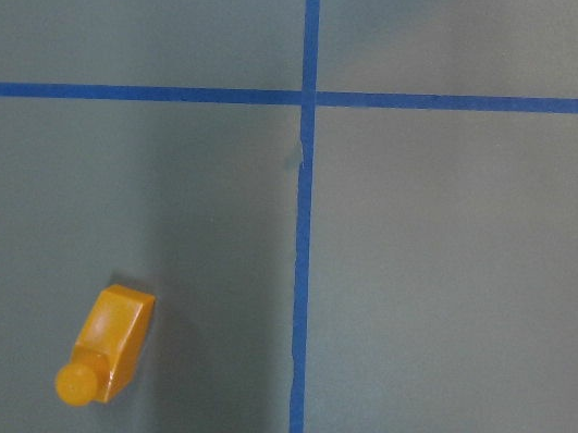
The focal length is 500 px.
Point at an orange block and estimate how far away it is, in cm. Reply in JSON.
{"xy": [108, 346], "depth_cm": 32.1}
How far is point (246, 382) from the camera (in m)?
0.352
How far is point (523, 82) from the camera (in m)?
0.344
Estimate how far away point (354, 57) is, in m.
0.348
